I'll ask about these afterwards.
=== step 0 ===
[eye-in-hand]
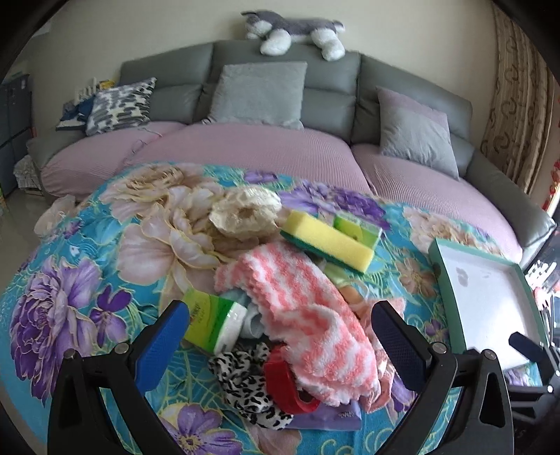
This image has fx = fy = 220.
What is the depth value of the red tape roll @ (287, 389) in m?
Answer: 0.115 m
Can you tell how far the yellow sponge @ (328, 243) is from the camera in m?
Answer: 0.206 m
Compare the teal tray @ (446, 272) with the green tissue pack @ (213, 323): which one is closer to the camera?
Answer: the green tissue pack
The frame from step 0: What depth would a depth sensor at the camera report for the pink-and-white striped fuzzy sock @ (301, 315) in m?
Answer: 0.161 m
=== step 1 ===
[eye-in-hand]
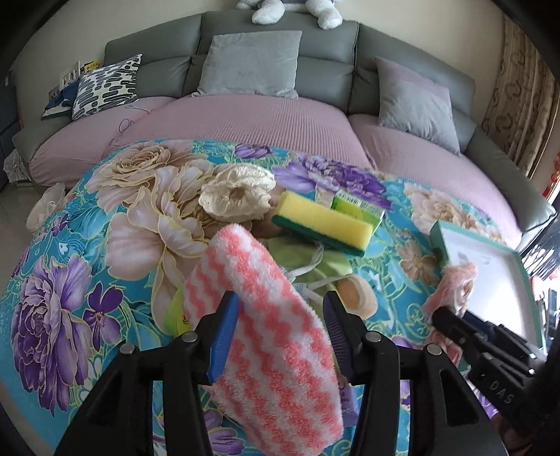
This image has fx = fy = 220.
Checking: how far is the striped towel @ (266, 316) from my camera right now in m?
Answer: 0.120 m
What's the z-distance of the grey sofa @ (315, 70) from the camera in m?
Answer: 0.698 m
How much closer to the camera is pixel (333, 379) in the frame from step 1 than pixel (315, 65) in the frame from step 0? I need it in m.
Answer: 0.658 m
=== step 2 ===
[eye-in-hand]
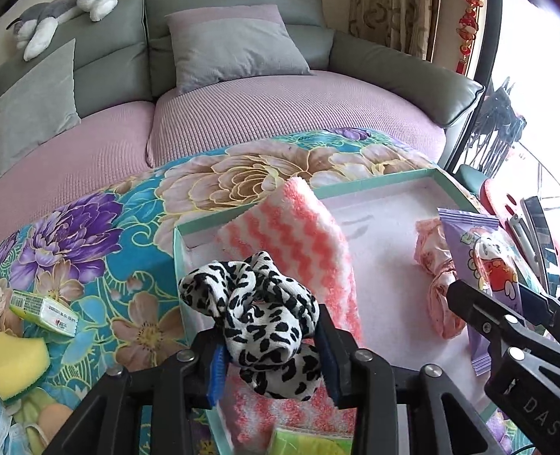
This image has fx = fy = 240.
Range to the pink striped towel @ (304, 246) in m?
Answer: 0.152 m
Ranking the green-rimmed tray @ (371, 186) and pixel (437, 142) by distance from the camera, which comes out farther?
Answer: pixel (437, 142)
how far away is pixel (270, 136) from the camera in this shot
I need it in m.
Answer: 0.378 m
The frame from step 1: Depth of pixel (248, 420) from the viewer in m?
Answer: 0.104 m
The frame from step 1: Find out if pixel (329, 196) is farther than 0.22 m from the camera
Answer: yep
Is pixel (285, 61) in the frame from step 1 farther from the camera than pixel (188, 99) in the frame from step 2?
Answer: yep
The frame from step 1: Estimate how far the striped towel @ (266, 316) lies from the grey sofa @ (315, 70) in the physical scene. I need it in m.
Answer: 0.979 m
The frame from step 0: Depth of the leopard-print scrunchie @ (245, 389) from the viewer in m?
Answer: 0.123 m
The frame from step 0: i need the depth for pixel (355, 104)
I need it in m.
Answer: 0.841 m
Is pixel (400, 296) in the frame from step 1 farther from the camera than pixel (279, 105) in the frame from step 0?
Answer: nope
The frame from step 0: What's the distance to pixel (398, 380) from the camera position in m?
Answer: 0.160 m
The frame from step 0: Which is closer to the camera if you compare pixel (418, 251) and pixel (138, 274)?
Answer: pixel (138, 274)
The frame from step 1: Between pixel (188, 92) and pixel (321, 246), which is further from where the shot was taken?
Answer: pixel (188, 92)
